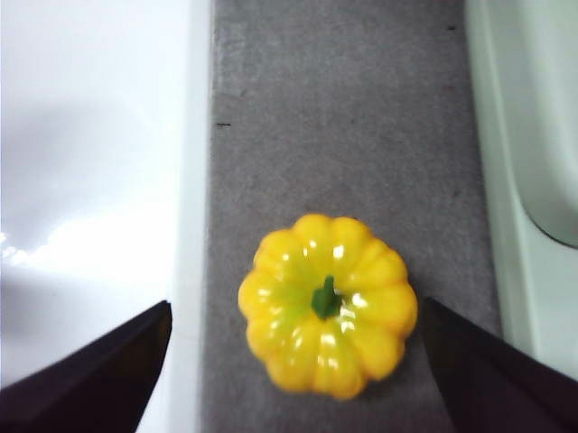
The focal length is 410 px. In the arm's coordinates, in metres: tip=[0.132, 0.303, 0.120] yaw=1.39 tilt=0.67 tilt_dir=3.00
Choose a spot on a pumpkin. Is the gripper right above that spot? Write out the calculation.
Pumpkin: at (327, 302)
Going straight down, the gripper lands at: (301, 320)
Offset right in the image: about 0.011 m
Offset up in the image: about 0.007 m
Image right, in the arm's axes = (cos(yaw), sin(yaw)) = (cos(1.39), sin(1.39)) = (0.180, 0.984)
Image up, in the arm's axes = (-sin(yaw), cos(yaw)) = (-0.984, 0.180)
Move = offset right * image right + offset up * image up = 0.011 * (0.180, 0.984) + 0.007 * (-0.984, 0.180) = (-0.005, 0.012) m
New position = tip + move = (0.132, 0.303) + (-0.005, 0.012) = (0.127, 0.315) m
Length of the move = sqrt((-0.005)^2 + 0.012^2) = 0.013 m
Lined up (within 0.02 m)? 0.013 < 0.02, so yes
